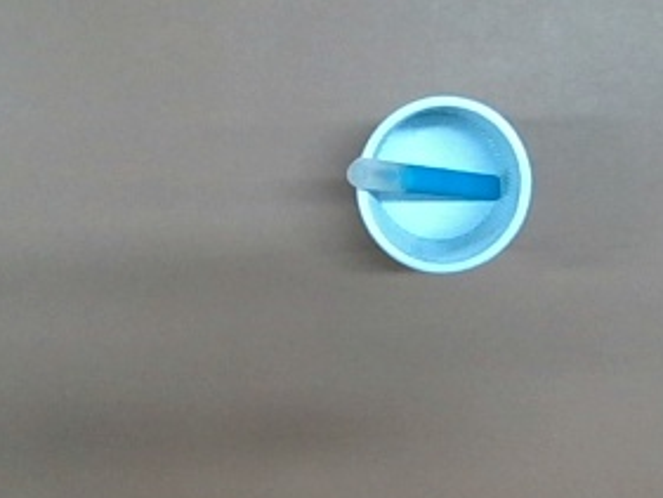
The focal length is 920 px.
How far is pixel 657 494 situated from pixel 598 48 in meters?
0.287

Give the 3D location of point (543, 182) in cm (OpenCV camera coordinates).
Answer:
(13.0, -4.0, 56.3)

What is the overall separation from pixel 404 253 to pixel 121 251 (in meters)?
0.206

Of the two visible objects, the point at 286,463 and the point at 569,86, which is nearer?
the point at 569,86

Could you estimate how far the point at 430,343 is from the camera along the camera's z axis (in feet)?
1.917

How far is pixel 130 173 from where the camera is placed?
59.2cm

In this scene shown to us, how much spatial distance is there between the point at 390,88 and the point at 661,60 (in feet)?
0.528

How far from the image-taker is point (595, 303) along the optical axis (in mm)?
568

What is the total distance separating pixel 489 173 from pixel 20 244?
302 millimetres

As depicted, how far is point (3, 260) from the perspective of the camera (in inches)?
23.99

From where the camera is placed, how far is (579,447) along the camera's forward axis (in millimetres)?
581

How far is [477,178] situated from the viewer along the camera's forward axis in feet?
1.761

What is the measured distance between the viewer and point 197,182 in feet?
1.930

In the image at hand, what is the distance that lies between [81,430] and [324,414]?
0.547 feet

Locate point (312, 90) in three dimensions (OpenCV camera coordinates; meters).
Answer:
(-0.010, -0.094, 0.572)

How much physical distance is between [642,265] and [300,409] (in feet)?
0.781

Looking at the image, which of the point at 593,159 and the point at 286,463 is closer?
the point at 593,159

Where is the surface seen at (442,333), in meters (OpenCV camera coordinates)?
(0.071, 0.055, 0.582)

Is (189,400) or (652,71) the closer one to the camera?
(652,71)

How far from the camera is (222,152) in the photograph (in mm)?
584

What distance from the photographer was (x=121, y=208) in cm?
59.6
